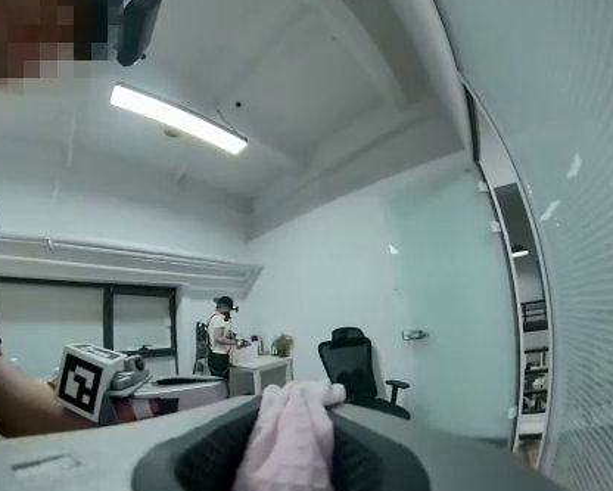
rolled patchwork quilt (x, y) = not in the image
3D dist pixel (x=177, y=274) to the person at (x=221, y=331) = 1.04 metres
